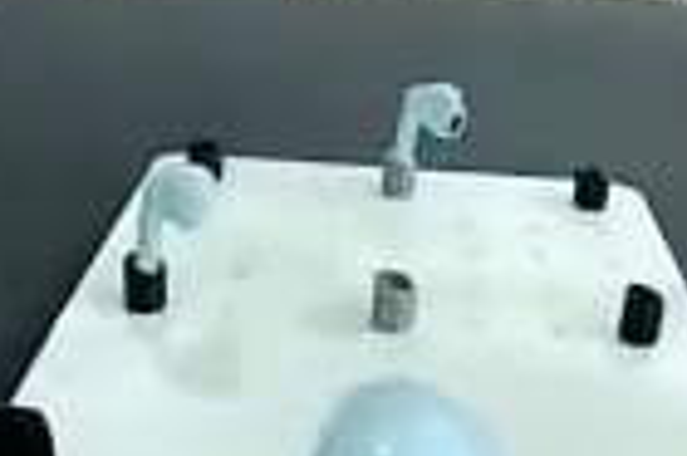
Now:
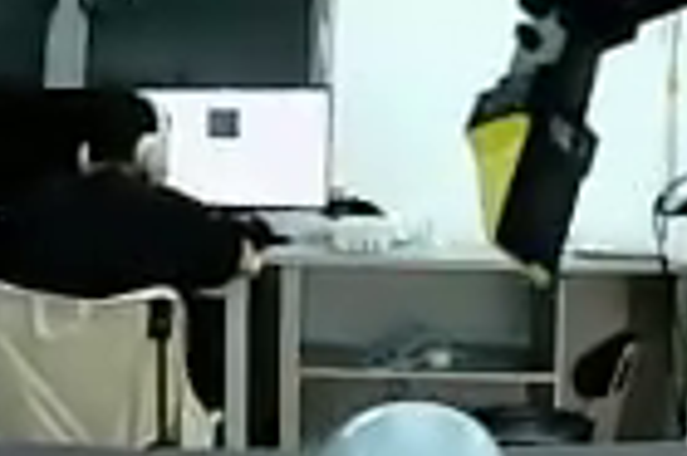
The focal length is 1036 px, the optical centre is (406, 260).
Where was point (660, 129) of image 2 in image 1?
out of view
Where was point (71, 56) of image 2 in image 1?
out of view
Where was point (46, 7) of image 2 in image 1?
out of view
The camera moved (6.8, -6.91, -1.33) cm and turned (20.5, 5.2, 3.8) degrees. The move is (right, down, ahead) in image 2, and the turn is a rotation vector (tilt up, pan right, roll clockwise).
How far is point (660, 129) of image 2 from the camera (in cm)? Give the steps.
Same point in image 1: out of view, so can't triangulate
Depth by eye ≈ 293.8 cm
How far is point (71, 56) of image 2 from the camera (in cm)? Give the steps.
Same point in image 1: out of view, so can't triangulate
Depth by eye ≈ 296.8 cm
